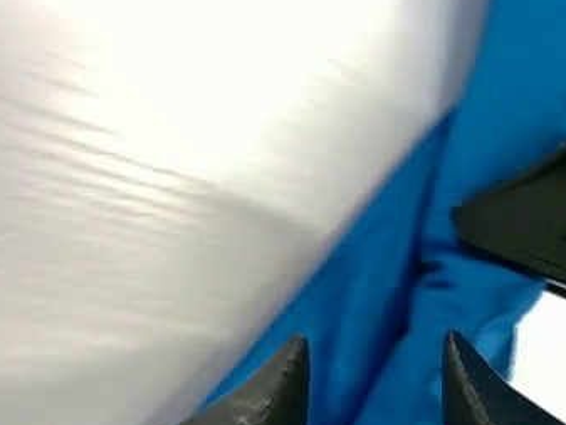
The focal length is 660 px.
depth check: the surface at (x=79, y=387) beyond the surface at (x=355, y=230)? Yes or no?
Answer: no
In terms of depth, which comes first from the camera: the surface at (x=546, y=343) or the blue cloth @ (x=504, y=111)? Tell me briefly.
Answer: Going with the blue cloth @ (x=504, y=111).
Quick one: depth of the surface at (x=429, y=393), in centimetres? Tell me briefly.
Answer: 17.8 cm.
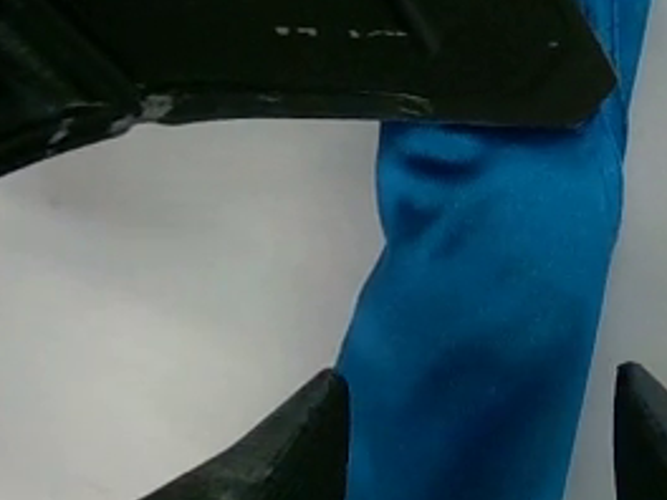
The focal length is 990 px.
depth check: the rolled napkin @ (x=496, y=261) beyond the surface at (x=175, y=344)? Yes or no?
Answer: no
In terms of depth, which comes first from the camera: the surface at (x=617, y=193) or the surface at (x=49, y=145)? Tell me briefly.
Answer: Going with the surface at (x=49, y=145).
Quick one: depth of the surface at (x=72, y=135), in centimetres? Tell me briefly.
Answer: 11.3 cm.
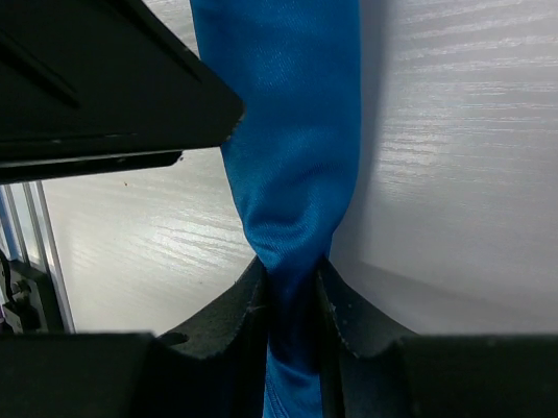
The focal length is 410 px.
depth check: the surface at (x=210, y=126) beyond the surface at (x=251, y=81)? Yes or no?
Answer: no
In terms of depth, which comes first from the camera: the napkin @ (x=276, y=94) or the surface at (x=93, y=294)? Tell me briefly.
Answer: Going with the napkin @ (x=276, y=94).
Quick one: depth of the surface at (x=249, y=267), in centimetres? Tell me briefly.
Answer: 13.5 cm.
